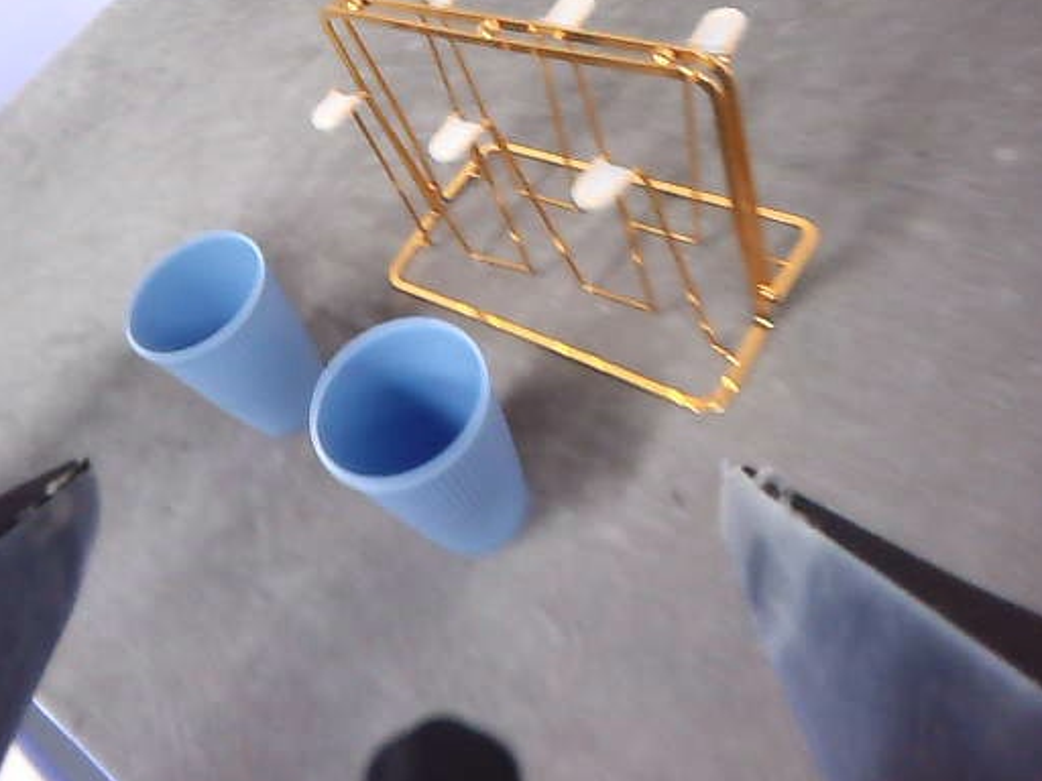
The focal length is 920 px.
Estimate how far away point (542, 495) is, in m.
0.464
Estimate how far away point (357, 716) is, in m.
0.432
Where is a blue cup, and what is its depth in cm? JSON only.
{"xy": [237, 356], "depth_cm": 47.3}
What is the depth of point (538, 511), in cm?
46.0
